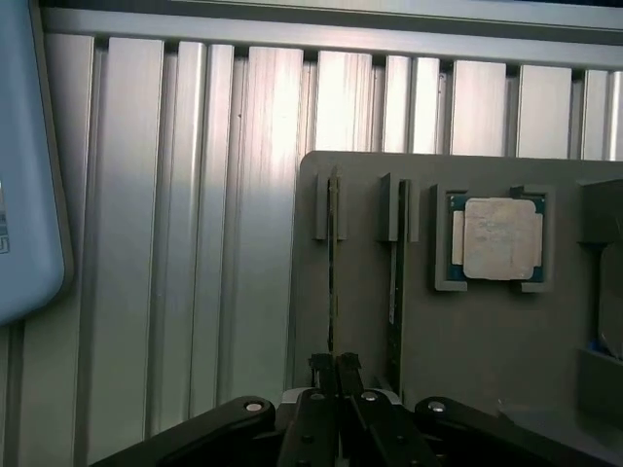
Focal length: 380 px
Looking at the point at 36,120 and the grey holder at 467,341, the camera sits closer to the point at 36,120.
Looking at the point at 385,439 and the ram at 333,253, the camera sits closer to the point at 385,439.
Looking at the point at 189,432 and the point at 599,368, the camera sits closer to the point at 189,432.
The depth of the point at 554,112 is 22.4 centimetres.
The point at 410,262 sits 21.4 centimetres from the camera.
From the lens, the point at 439,118 is about 22.4 centimetres away.
Taking depth into account, the point at 439,118 and the grey holder at 467,341 are 12.9 centimetres apart.
The Euclidean distance from the ram at 333,253 to the point at 385,439 measures 13.1 centimetres.
